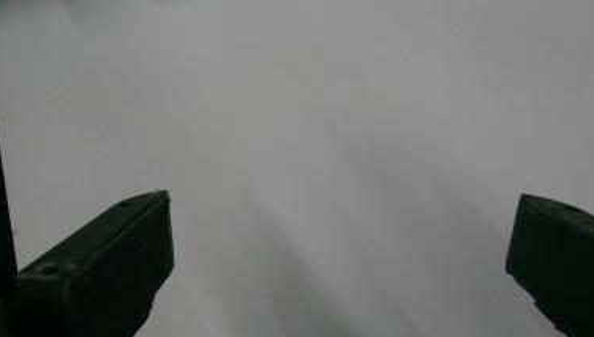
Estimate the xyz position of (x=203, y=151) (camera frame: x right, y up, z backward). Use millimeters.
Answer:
(-55, 10, -203)

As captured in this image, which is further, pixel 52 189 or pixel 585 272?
pixel 52 189

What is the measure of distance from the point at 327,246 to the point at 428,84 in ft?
0.39

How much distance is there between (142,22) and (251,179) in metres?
0.20

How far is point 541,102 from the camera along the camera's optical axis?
188 mm

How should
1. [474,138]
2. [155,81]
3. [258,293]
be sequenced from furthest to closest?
[155,81], [474,138], [258,293]

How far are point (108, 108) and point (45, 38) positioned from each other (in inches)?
5.40

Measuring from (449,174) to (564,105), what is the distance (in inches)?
3.20

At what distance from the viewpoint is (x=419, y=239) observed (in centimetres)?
15.2

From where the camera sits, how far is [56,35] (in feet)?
1.02

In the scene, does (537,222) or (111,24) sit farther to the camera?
(111,24)

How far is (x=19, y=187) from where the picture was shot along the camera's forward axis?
0.682 ft

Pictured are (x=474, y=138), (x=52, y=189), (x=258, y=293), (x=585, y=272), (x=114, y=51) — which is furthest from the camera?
(x=114, y=51)

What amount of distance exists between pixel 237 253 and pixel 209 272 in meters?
0.01

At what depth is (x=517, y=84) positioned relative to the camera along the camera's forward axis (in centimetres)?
19.8

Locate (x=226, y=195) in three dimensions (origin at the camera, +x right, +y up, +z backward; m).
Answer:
(-0.037, -0.014, -0.182)

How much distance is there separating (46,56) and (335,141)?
26.4 cm

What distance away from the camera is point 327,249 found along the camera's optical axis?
156mm

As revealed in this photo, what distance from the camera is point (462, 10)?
248mm

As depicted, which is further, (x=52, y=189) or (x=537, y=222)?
(x=52, y=189)

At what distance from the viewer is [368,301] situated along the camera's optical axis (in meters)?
0.14

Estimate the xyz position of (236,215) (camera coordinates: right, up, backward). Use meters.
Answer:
(-0.031, -0.024, -0.174)

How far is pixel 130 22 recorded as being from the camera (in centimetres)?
30.3
